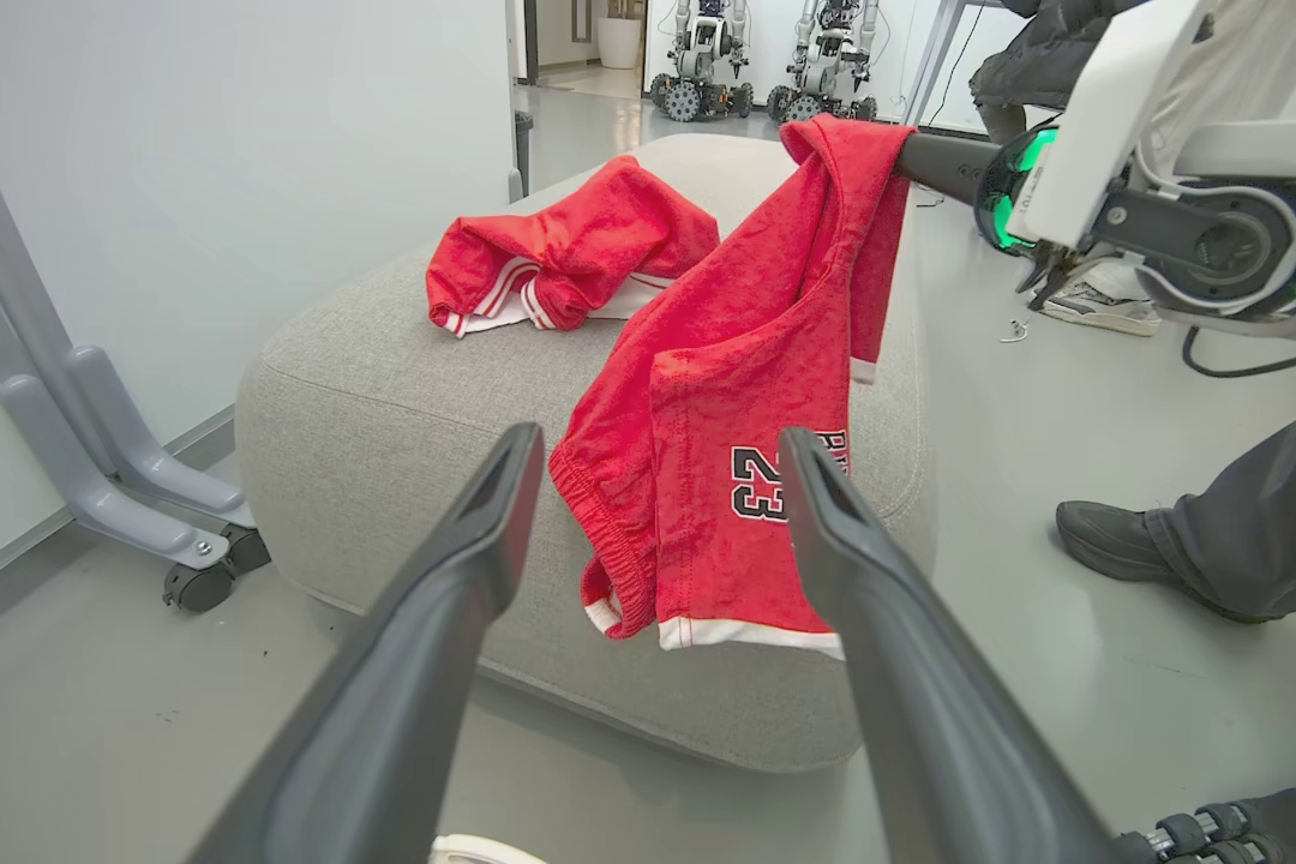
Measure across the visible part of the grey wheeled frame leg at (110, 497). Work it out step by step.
Real size ≈ 28.2 cm
Edge pixels: (3, 406), (224, 594)
Size in pixels = √((224 − 3)² + (594 − 406)²) = 290 px
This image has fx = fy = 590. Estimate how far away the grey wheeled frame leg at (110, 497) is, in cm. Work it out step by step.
Depth = focal length × real size ÷ size in pixels = 590 × 28.2 ÷ 290 = 57.4 cm
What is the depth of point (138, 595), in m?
0.623
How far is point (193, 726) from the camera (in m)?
0.521
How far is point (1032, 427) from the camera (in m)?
1.034
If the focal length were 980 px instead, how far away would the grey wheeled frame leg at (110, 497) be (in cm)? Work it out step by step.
Depth = focal length × real size ÷ size in pixels = 980 × 28.2 ÷ 290 = 95.3 cm
